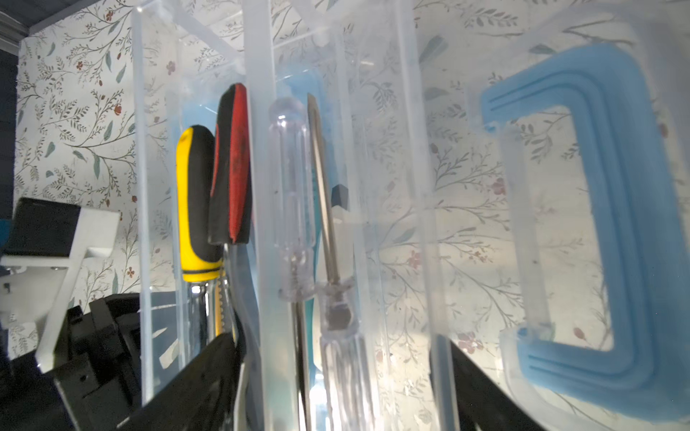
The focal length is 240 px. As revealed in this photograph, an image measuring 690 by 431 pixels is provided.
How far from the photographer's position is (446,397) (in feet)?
0.265

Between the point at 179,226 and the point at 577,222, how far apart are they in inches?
10.77

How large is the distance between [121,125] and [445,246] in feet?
1.512

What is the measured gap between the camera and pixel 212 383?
7.8 centimetres

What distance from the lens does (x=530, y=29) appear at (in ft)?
0.663

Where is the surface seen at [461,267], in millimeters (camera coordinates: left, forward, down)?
(-111, 209, 46)

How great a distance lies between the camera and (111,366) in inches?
5.89

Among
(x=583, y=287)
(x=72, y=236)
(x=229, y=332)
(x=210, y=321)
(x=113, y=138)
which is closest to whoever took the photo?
(x=229, y=332)

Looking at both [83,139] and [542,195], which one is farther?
[83,139]

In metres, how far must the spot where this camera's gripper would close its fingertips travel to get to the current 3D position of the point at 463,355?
0.047

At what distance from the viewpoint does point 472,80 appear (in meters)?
0.215

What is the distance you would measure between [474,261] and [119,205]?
18.10 inches

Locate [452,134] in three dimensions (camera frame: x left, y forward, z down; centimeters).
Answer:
(-10.8, 21.7, -6.4)

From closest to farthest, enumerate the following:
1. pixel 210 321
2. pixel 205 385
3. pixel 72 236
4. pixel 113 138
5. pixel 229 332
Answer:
pixel 205 385, pixel 229 332, pixel 210 321, pixel 72 236, pixel 113 138

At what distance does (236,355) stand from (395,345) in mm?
169

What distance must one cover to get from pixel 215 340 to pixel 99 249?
123 millimetres

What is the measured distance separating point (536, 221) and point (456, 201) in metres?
0.061

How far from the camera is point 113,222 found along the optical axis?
15.7 centimetres

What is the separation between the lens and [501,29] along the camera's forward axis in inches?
8.22

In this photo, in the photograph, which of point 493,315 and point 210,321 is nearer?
point 210,321

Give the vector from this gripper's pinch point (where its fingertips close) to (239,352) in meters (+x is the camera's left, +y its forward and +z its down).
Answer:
(0.037, 0.006, 0.004)

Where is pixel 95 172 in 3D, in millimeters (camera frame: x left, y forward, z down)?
(366, 373, -54)

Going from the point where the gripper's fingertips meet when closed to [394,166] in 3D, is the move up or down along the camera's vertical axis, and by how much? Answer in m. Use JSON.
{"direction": "up", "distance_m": 0.090}

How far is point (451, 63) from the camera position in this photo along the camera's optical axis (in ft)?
0.723

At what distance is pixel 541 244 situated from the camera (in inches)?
7.61

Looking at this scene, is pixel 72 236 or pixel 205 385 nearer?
pixel 205 385

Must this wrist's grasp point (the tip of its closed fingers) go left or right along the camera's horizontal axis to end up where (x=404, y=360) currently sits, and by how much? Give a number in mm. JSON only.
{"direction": "right", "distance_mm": 66}
